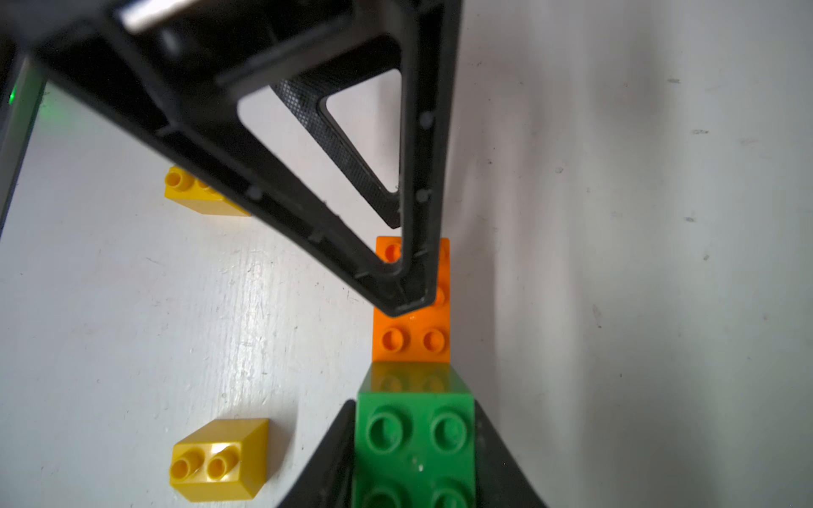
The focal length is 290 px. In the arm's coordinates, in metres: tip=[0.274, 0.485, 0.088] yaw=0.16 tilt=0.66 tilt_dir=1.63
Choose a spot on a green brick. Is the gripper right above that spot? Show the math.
Green brick: pixel (413, 470)
Where the gripper would land: (409, 413)
Gap right in the picture ≈ 0.000 m
Gap up in the picture ≈ -0.006 m
Picture right, in the arm's axes = (cos(yaw), sin(yaw)) = (cos(0.16), sin(0.16)) = (0.987, 0.159)
Picture up, in the arm's axes = (-sin(yaw), cos(yaw)) = (-0.159, 0.987)
Move = gap right × picture right + gap up × picture up = 0.000 × (0.987, 0.159) + (-0.006) × (-0.159, 0.987) = (0.001, -0.006) m
New position = tip + move = (0.274, 0.485) + (0.001, -0.006) = (0.275, 0.479) m
Distance to move = √(0.001² + (-0.006)²) = 0.006 m
Lined up (within 0.02 m)? 0.006 < 0.02, so yes
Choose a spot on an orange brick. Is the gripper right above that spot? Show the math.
Orange brick: pixel (410, 337)
Where the gripper would land: (409, 413)
Gap right in the picture ≈ 0.003 m
Gap up in the picture ≈ 0.022 m
Picture right, in the arm's axes = (cos(yaw), sin(yaw)) = (cos(0.16), sin(0.16)) = (0.987, 0.159)
Picture up, in the arm's axes = (-sin(yaw), cos(yaw)) = (-0.159, 0.987)
Move = gap right × picture right + gap up × picture up = 0.003 × (0.987, 0.159) + 0.022 × (-0.159, 0.987) = (-0.001, 0.022) m
New position = tip + move = (0.274, 0.485) + (-0.001, 0.022) = (0.273, 0.507) m
Distance to move = √((-0.001)² + 0.022²) = 0.022 m
Lined up (within 0.02 m)? 0.022 ≥ 0.02, so no
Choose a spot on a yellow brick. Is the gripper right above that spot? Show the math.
Yellow brick: pixel (218, 459)
Where the gripper would land: (409, 413)
Gap right in the picture ≈ -0.084 m
Gap up in the picture ≈ -0.033 m
Picture right, in the arm's axes = (cos(yaw), sin(yaw)) = (cos(0.16), sin(0.16)) = (0.987, 0.159)
Picture up, in the arm's axes = (-sin(yaw), cos(yaw)) = (-0.159, 0.987)
Move = gap right × picture right + gap up × picture up = -0.084 × (0.987, 0.159) + (-0.033) × (-0.159, 0.987) = (-0.078, -0.046) m
New position = tip + move = (0.274, 0.485) + (-0.078, -0.046) = (0.196, 0.439) m
Distance to move = √((-0.078)² + (-0.046)²) = 0.091 m
Lined up (within 0.02 m)? 0.091 ≥ 0.02, so no
